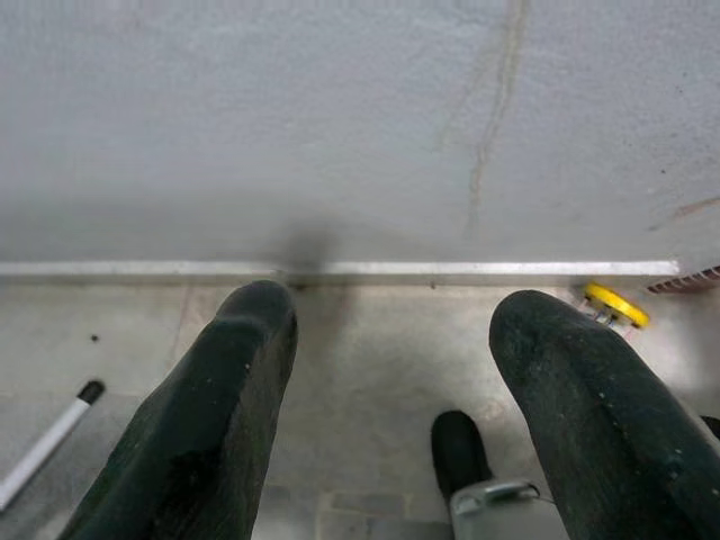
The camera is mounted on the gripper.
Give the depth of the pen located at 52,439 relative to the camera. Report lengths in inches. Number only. 26
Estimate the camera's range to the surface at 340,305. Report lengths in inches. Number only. 28
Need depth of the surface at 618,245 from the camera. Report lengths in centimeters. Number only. 49
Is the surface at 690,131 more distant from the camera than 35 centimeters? no
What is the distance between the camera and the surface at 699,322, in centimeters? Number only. 63
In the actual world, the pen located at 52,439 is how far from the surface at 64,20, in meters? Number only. 0.66
